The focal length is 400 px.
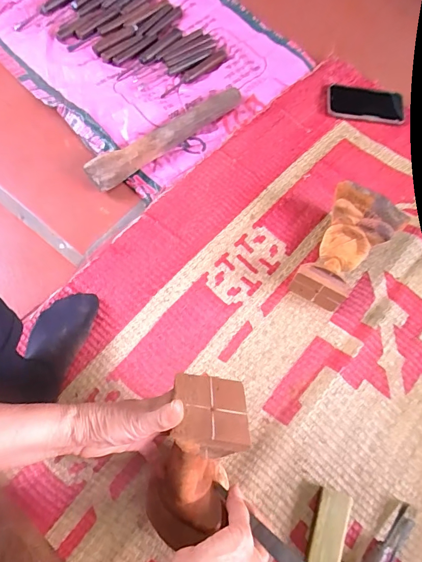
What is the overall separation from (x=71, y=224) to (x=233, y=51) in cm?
47.9

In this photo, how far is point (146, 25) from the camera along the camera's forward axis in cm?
83.6

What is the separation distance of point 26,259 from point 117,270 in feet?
0.51

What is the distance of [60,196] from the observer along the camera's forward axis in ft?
2.32

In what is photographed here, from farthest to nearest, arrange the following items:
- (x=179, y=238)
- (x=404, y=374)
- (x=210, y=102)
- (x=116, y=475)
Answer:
(x=210, y=102)
(x=179, y=238)
(x=404, y=374)
(x=116, y=475)

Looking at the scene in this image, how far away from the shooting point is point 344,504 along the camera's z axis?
51.1cm

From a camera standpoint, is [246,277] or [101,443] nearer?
[101,443]

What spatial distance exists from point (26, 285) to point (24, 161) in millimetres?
245

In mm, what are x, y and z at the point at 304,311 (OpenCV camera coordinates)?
(144, 47, 626)

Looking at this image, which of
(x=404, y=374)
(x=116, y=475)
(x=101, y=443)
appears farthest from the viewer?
(x=404, y=374)

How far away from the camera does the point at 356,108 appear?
2.476 feet

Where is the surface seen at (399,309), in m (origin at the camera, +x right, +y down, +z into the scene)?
(0.293, 0.044, 0.627)

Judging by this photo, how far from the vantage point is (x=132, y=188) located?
0.71m

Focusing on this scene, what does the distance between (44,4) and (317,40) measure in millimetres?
611

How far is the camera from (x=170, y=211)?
0.68 m

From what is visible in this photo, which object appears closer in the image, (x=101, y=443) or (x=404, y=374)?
(x=101, y=443)

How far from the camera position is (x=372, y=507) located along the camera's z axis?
526 mm

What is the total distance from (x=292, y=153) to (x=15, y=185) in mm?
502

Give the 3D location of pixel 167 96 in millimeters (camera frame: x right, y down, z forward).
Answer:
(-83, -351, 769)

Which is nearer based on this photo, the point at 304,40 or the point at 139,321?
the point at 139,321

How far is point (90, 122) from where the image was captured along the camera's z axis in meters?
0.73

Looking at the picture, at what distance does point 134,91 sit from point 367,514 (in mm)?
793

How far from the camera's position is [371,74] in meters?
0.78
